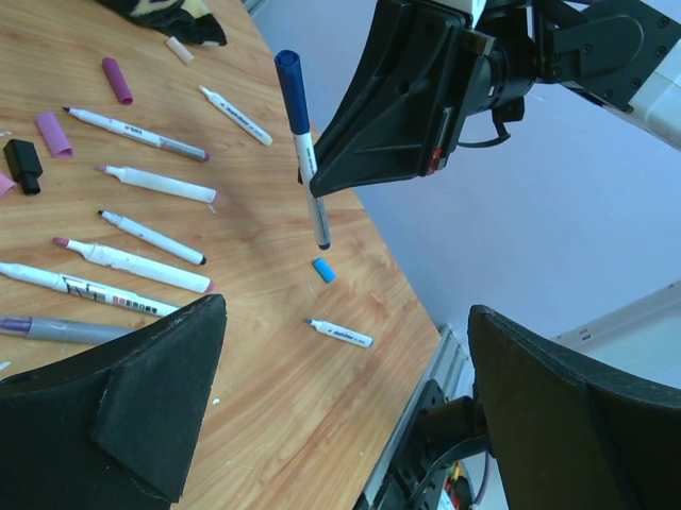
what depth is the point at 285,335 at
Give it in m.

0.384 metres

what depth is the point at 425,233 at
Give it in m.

0.761 metres

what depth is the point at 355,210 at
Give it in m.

0.694 metres

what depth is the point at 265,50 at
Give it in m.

0.726 metres

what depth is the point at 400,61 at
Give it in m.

0.242 metres

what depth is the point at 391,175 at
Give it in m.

0.282 metres

